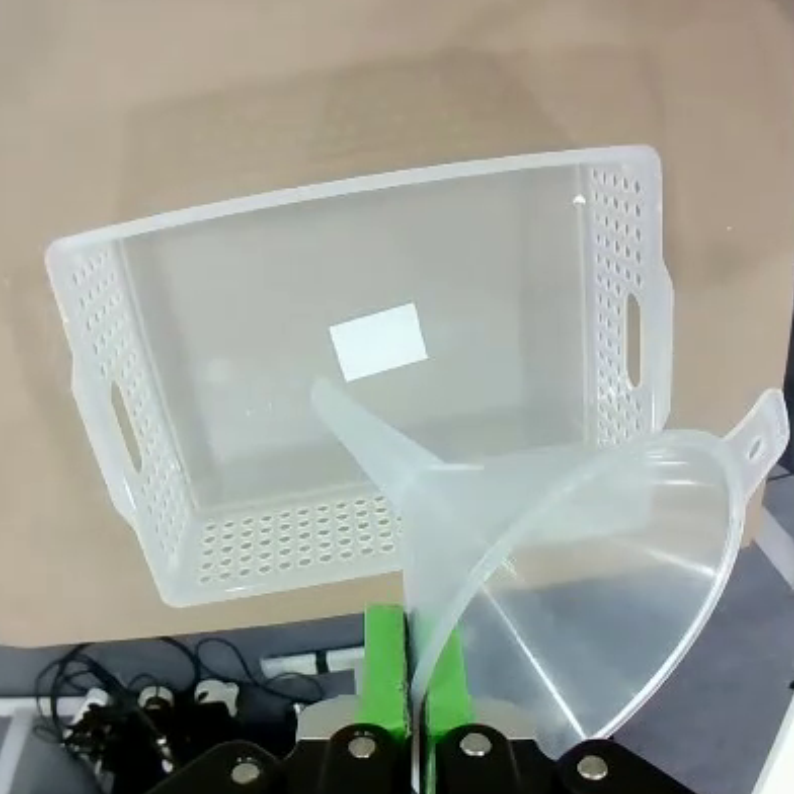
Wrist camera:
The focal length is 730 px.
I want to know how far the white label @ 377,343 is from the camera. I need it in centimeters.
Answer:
41.7 cm
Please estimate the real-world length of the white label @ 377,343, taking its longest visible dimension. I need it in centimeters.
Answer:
4.9 cm
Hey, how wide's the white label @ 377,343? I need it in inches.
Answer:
1.4 in
